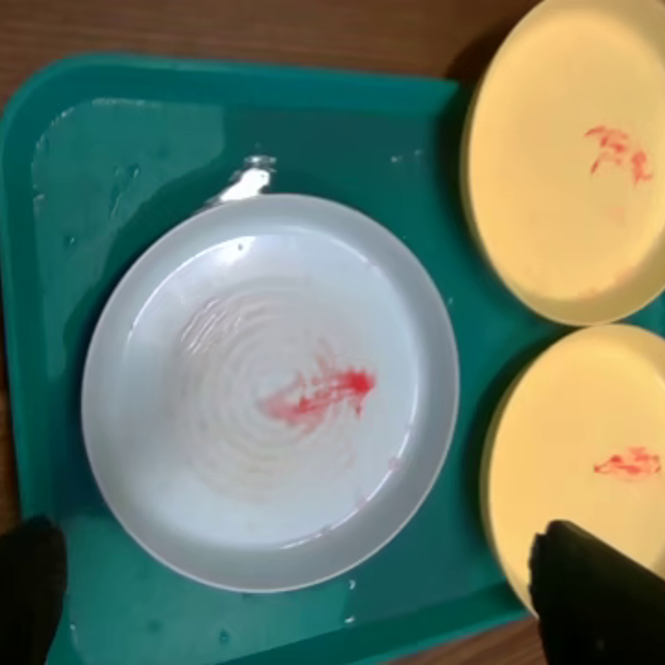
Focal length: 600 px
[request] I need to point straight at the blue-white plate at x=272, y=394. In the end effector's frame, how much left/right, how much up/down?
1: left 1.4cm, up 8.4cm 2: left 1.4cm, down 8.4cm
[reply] 2: left 1.4cm, down 8.4cm
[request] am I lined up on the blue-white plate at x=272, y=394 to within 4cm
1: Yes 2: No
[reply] 2: No
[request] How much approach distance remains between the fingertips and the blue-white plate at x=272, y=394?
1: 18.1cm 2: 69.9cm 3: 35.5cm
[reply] 1: 18.1cm
